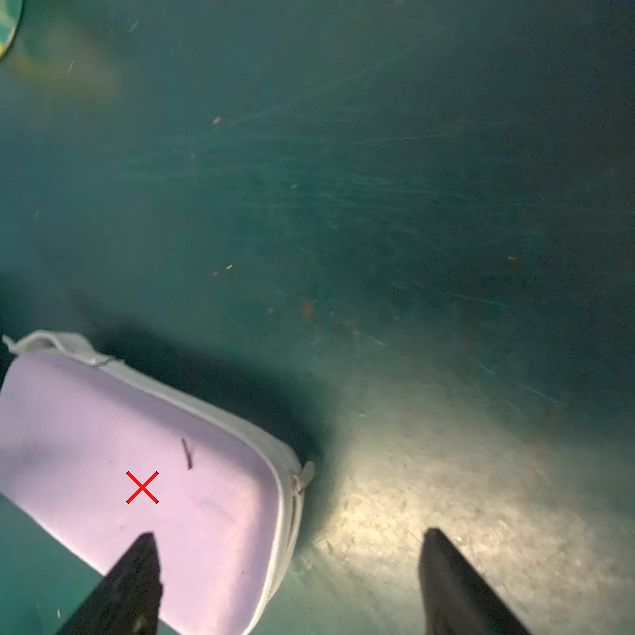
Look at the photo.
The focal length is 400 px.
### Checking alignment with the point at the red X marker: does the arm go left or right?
left

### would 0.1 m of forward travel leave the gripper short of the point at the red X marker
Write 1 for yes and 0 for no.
0

